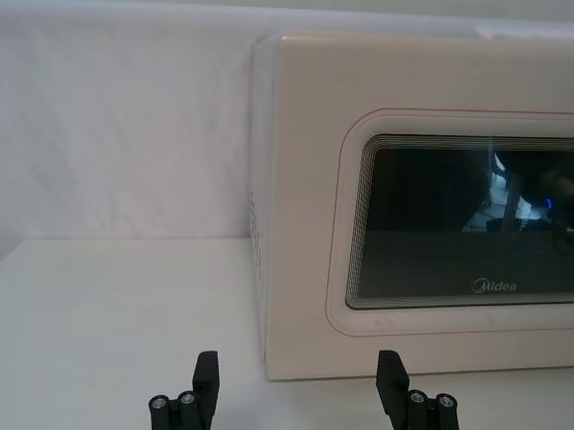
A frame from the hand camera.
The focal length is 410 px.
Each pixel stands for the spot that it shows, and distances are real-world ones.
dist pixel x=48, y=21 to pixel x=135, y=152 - 17 cm.
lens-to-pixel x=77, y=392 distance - 30 cm.
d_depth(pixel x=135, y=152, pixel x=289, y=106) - 30 cm.
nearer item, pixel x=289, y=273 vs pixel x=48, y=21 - Pixel x=289, y=273.
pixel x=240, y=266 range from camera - 51 cm.
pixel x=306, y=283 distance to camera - 27 cm.
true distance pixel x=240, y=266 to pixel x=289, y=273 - 25 cm.
